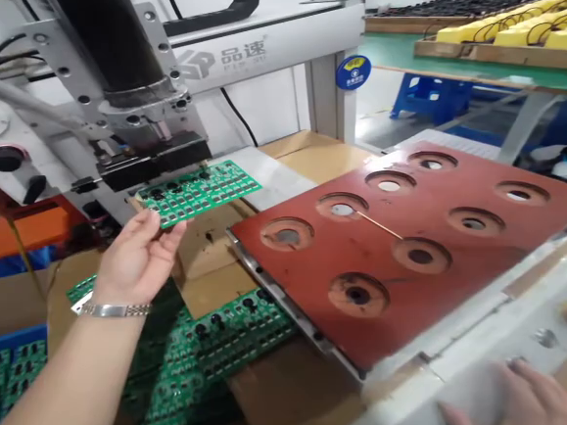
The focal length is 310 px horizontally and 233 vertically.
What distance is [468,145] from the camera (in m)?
1.543

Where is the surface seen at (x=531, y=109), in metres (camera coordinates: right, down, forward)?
(0.757, -0.428, 0.988)

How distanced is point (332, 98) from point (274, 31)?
24.8 centimetres

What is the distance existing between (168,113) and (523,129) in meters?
1.253

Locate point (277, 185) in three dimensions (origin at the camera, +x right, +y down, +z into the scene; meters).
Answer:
(-0.013, -0.066, 0.550)

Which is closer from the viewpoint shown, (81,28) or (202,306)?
(81,28)

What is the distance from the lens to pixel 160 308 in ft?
1.683

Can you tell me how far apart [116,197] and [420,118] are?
7.384 ft

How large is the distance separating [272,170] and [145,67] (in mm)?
385

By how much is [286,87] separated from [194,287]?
1.937 ft

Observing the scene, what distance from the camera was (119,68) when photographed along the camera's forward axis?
198 millimetres

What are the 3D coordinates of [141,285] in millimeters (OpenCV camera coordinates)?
(-133, 87, 293)

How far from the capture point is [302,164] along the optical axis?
61.3 cm

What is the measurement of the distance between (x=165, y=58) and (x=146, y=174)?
6.07 inches

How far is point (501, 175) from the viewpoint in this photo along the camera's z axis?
411 millimetres

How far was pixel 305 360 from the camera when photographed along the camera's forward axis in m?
0.371

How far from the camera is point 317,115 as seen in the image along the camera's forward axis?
668 millimetres

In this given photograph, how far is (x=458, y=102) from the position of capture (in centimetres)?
203.8

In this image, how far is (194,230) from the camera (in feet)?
1.675
